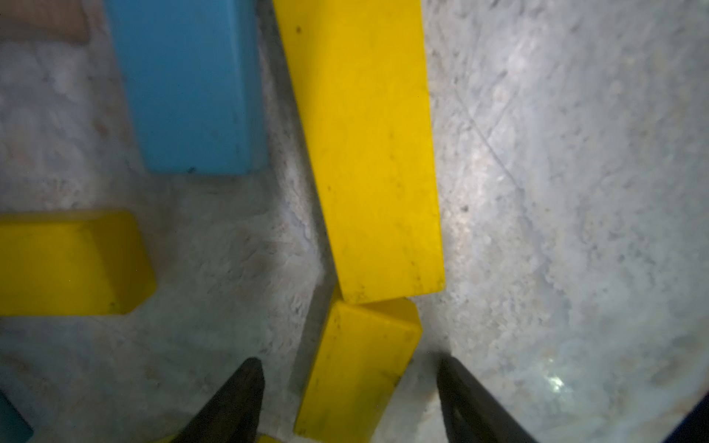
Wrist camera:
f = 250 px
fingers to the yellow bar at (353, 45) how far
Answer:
My estimate: 9.6 cm.
